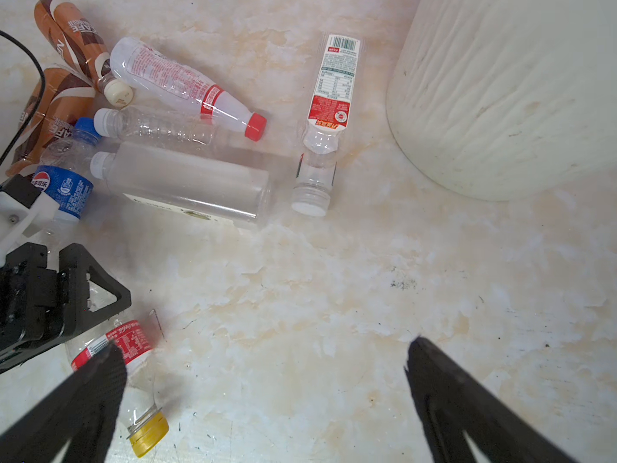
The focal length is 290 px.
Operator: In the unaltered camera image, is the brown-wrapped plastic bottle located at (72, 33) to the left or right of the gripper?
Robot: left
Operator: Which side edge, right or left, could the brown-wrapped plastic bottle located at (72, 33) reach with the shorter sideways trip?
Robot: left
Operator: Suppose the image is a map with north at the bottom. Is the brown-wrapped plastic bottle located at (72, 33) north of the blue label located at (61, 189)?
Robot: no
